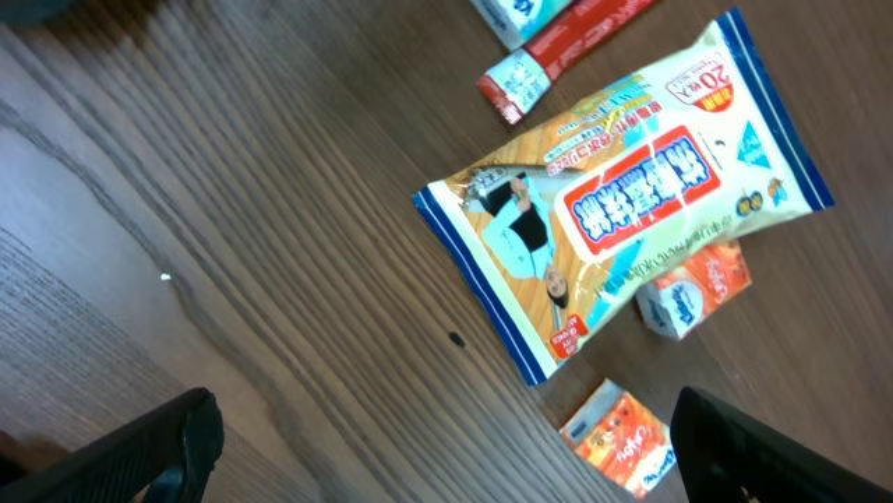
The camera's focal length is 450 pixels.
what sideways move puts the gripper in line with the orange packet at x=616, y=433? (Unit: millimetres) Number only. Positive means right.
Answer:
110
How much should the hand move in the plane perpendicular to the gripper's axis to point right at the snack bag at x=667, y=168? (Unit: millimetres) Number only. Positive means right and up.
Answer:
127, 2
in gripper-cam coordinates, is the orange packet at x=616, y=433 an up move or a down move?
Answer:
down
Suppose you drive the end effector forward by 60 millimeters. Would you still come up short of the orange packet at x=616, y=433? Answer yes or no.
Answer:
yes
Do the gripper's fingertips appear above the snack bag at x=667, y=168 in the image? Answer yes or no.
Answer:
no
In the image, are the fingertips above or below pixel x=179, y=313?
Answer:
below
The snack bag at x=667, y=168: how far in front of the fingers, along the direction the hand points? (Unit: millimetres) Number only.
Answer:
183
